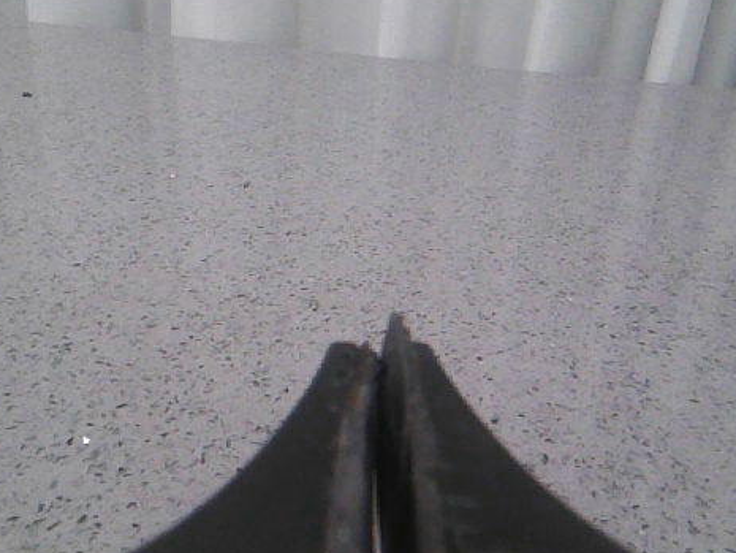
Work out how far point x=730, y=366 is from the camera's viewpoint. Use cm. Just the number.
28.1
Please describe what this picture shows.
A dark, pointed gripper extends over a bare, speckled grey surface, with a pale, vertically folded or ridged backdrop along the far edge.
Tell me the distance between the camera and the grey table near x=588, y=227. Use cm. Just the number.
38.1
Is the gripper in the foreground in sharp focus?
No, it is blurry
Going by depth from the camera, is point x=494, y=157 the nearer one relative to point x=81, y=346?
no
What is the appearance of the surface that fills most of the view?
Pale grey with dark speckles
